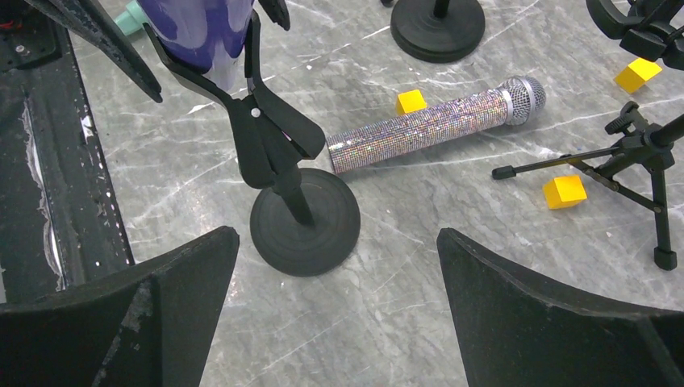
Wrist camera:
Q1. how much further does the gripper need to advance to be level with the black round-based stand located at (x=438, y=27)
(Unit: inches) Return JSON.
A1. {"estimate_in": 13.3}

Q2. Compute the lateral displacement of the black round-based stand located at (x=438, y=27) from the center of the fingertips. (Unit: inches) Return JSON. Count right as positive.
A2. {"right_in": 4.4}

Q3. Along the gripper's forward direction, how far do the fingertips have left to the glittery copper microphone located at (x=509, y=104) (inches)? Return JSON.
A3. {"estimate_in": 8.4}

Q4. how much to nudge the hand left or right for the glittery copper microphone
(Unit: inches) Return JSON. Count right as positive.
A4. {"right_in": 6.6}

